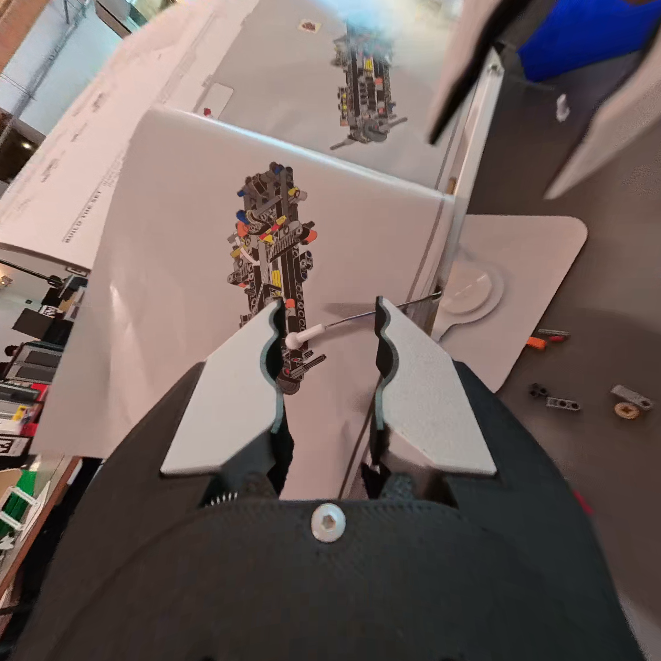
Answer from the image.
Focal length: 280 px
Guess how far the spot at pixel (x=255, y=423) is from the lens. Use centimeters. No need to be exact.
7 centimeters

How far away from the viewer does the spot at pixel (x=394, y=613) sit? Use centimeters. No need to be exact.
4 centimeters

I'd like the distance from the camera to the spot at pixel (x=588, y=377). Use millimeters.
242 millimeters

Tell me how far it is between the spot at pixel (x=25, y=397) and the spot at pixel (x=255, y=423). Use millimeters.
3840 millimeters

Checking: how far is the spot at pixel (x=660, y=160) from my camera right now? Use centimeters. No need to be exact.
27 centimeters

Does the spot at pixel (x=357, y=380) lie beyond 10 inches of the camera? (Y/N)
N

